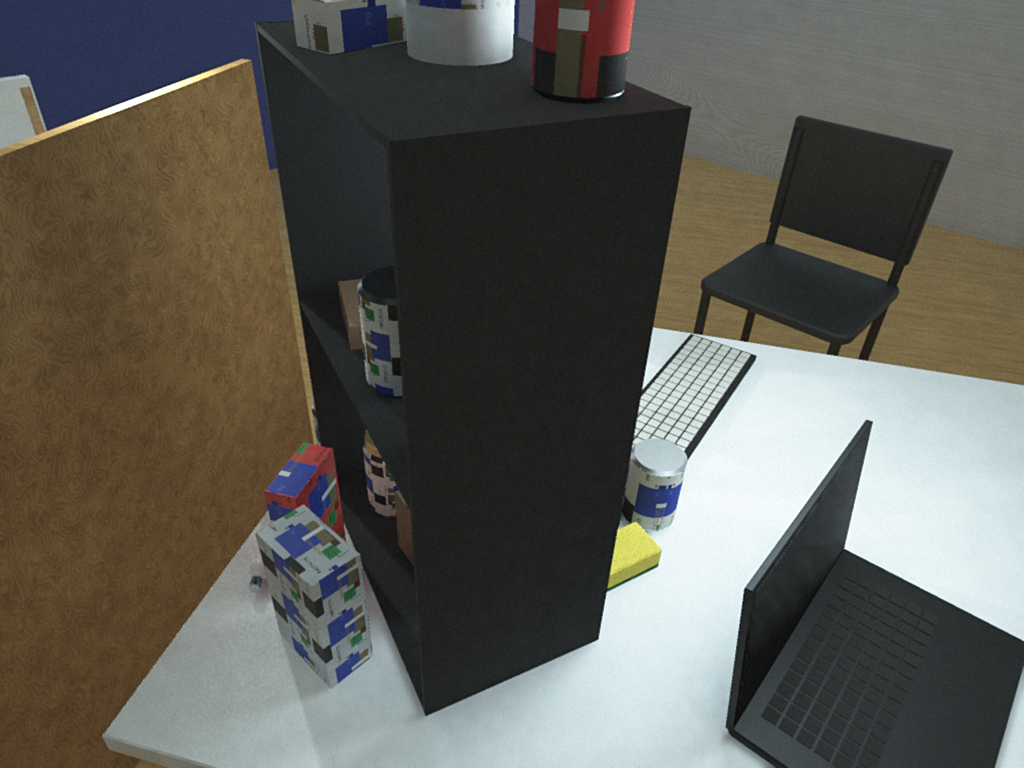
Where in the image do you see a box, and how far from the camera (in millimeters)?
(317, 593), 692 millimeters

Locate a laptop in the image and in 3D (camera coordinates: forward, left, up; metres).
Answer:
(862, 654), at (0.825, -0.401, -0.310)

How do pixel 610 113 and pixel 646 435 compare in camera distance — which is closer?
pixel 610 113

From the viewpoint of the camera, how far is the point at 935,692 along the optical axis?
2.594 ft

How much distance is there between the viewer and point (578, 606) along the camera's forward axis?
782 mm

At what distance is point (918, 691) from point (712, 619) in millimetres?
225

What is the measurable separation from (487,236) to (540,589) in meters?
0.401

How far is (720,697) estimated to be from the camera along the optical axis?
79.0 centimetres

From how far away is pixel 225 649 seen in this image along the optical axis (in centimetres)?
81.6

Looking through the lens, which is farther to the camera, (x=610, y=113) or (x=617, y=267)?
(x=617, y=267)

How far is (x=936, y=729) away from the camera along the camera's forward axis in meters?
0.756

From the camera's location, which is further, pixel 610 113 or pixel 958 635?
pixel 958 635

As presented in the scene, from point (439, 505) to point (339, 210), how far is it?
0.399 m

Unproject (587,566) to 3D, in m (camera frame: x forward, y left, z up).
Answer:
(0.746, -0.078, -0.189)

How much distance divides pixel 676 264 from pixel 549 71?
9.217 feet

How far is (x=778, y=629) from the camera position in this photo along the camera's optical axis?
77.6 cm

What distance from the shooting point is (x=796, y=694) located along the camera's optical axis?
30.82 inches

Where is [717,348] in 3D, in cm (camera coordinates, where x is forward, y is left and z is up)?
(134.2, -38.3, 6.6)

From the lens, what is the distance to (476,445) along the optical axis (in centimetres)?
57.5
